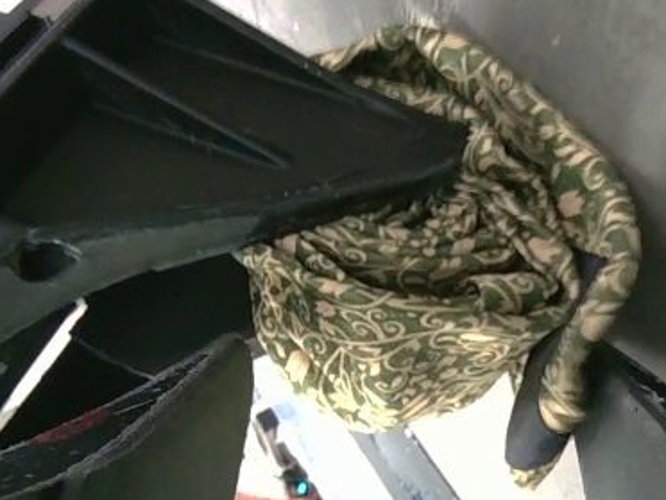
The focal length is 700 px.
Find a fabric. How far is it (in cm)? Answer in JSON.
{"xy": [394, 314], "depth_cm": 12.8}
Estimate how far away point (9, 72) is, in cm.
12.4
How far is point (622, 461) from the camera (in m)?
0.112
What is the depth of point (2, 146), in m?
0.123
